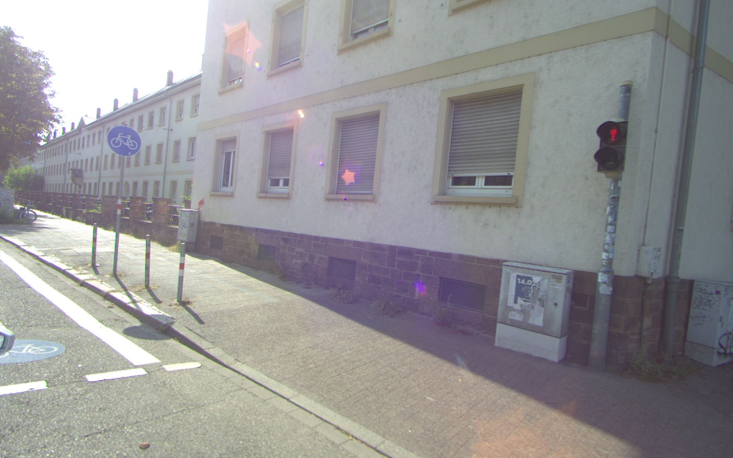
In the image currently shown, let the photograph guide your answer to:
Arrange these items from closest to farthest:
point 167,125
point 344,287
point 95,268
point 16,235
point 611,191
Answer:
point 611,191 → point 344,287 → point 95,268 → point 16,235 → point 167,125

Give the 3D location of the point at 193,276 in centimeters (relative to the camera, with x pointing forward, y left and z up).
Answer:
(800, 370, -77)

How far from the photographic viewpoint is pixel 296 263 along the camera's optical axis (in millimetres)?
8511

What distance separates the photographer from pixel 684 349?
17.0ft

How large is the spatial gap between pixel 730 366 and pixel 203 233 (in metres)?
12.2

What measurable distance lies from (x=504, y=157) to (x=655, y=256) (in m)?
2.26

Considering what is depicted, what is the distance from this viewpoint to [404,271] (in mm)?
6536

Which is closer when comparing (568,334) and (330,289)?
(568,334)

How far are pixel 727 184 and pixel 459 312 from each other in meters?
4.31

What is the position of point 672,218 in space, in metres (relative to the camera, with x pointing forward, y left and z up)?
(4.88, -3.94, 0.26)

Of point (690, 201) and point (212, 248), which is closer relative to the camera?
point (690, 201)

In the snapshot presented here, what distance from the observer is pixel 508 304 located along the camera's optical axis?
4.95 m

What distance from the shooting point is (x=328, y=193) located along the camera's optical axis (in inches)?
314

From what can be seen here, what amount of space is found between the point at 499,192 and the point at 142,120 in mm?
39008

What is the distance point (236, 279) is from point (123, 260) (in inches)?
133

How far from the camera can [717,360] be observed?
4.90 m

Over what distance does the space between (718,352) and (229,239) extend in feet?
34.0

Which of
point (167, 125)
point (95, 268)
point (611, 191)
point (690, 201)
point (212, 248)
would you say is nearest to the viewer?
point (611, 191)

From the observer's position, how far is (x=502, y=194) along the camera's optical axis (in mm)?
5686

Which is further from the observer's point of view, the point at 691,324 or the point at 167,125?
the point at 167,125

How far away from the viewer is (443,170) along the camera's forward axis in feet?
20.3

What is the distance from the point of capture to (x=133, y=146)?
763cm

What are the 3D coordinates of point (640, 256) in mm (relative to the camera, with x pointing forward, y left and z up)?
(4546, -3291, -203)
